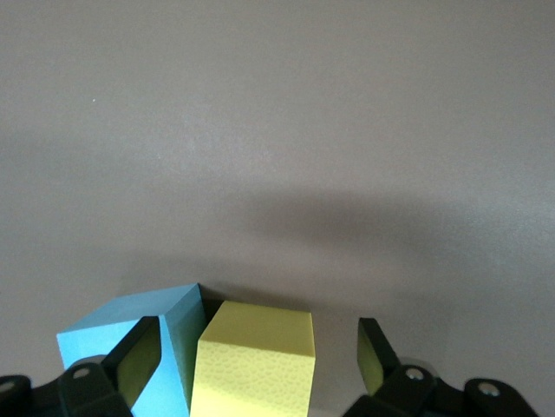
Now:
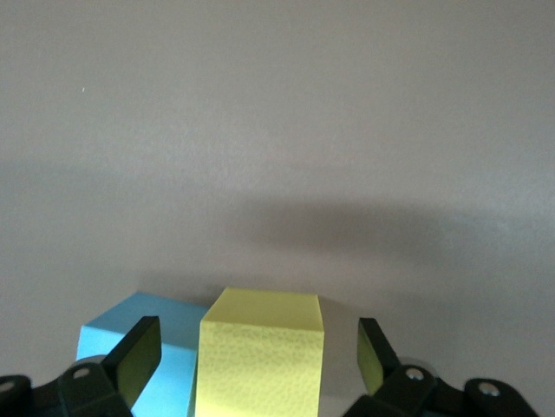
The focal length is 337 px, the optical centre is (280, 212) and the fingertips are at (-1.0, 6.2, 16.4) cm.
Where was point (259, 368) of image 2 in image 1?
[252, 388]
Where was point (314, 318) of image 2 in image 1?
[307, 342]
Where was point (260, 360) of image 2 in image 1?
[253, 380]
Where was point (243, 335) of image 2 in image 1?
[238, 356]
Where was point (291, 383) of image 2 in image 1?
[281, 403]
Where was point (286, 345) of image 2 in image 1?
[279, 367]
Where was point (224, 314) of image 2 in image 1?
[220, 334]
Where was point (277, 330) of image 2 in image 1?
[270, 353]
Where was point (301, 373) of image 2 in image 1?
[291, 394]
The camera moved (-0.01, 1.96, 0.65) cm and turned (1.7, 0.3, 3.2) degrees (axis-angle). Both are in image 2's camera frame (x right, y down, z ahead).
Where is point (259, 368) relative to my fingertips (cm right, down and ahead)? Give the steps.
Match in image 1: (252, 388)
Lens distortion: small
With the camera's turn undone = (252, 388) rotated by (-1.7, -0.3, -3.2) degrees = (260, 402)
Shift in y = 402 - 368 = 34 px
Pixels from centre = 402 - 212 = 190 px
Depth = (focal length · move down - pixels from centre · move ahead) / shift = (337 · 1.96 - 190 · 0.65) / 34 = (660.52 - 123.5) / 34 = 537.02 / 34 = 15.8 cm
Right of the camera = (x - centre x) · depth / focal length = (259 - 280) · 15.8 / 337 = -1.0 cm
Down from the camera = (y - centre y) · depth / focal length = (368 - 212) · 15.8 / 337 = 7.3 cm
Offset = (right, down, depth) - fingertips = (-1.0, 7.3, 15.8) - (-1.0, 6.2, 16.4) = (0.0, 1.1, -0.6) cm
Between the fingers? maybe
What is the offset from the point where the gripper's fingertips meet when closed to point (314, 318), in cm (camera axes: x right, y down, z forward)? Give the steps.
Match in image 1: (307, 342)
Lens distortion: small
With the camera's turn undone = (307, 342) rotated by (-1.7, -0.3, -3.2) degrees = (313, 352)
Shift in y = 352 - 318 = 34 px
Pixels from centre = 352 - 212 = 140 px
Depth = (focal length · move down - pixels from centre · move ahead) / shift = (337 · 1.96 - 140 · 0.65) / 34 = (660.52 - 91) / 34 = 569.52 / 34 = 16.8 cm
Right of the camera = (x - centre x) · depth / focal length = (314 - 280) · 16.8 / 337 = 1.7 cm
Down from the camera = (y - centre y) · depth / focal length = (318 - 212) · 16.8 / 337 = 5.3 cm
Offset = (right, down, depth) - fingertips = (1.7, 5.3, 16.8) - (-1.0, 6.2, 16.4) = (2.7, -0.9, 0.4) cm
Between the fingers? maybe
